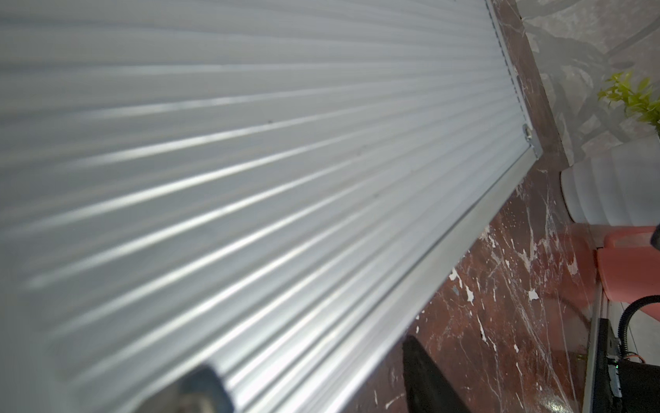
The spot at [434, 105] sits 89 mm from the camera.
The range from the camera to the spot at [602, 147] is 512 mm.
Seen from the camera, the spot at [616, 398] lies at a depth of 333 mm.
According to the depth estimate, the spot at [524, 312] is 247 mm from the camera.
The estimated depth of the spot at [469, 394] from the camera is 169 mm.
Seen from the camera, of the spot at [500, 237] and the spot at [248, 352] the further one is the spot at [500, 237].
